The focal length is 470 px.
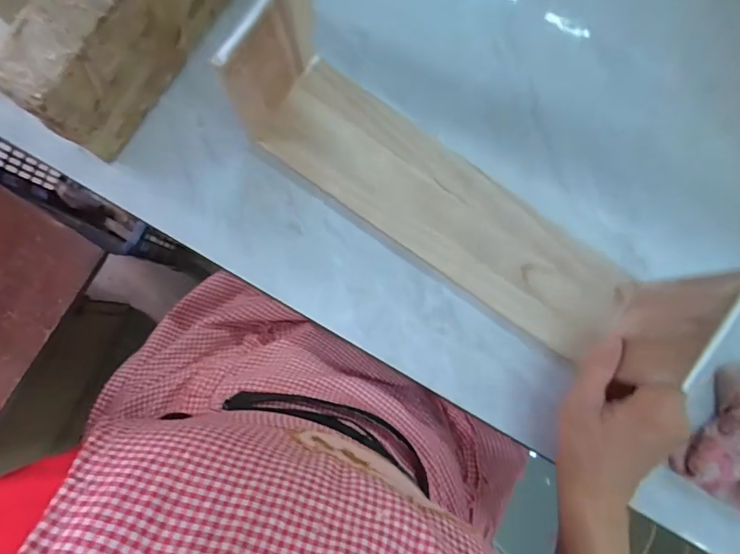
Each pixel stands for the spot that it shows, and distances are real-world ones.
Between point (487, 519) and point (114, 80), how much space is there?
1.595ft

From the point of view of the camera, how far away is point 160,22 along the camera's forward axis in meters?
0.336

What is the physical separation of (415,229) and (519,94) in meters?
0.145

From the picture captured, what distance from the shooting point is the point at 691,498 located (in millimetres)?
391

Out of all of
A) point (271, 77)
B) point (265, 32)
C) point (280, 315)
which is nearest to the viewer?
point (265, 32)

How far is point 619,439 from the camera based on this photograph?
1.047ft

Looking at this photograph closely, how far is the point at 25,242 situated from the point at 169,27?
427 millimetres

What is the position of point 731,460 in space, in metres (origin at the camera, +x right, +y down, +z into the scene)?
(0.288, 0.147, 0.376)

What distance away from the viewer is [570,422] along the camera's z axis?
33.6 centimetres

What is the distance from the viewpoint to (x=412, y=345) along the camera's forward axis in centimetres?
38.7

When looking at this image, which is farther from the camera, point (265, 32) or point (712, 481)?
point (712, 481)

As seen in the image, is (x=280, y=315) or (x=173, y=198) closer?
(x=173, y=198)

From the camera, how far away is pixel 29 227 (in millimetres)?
609

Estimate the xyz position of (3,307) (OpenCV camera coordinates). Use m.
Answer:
(-0.476, 0.040, 0.594)

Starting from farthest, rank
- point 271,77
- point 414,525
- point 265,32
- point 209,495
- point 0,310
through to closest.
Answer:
point 0,310, point 271,77, point 265,32, point 414,525, point 209,495

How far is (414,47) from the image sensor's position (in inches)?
16.01

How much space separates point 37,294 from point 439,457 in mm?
552

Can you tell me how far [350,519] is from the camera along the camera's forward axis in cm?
18.4

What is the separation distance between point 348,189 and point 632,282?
0.243 m

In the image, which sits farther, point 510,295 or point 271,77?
point 510,295

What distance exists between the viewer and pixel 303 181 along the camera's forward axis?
394mm

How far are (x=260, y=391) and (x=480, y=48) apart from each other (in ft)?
1.099

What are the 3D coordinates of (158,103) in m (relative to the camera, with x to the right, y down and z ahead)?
(-0.173, -0.141, 0.390)
